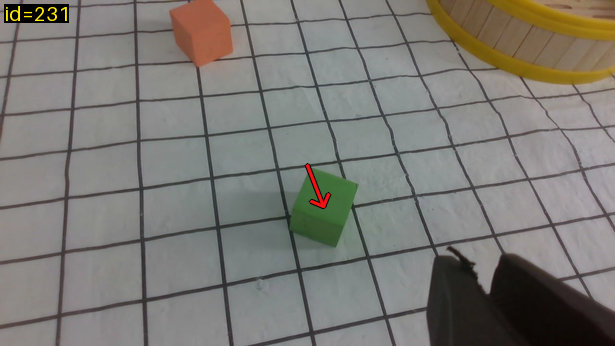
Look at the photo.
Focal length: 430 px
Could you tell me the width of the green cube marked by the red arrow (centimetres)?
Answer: approximately 3.5 centimetres
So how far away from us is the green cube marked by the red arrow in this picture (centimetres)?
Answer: approximately 27.0 centimetres
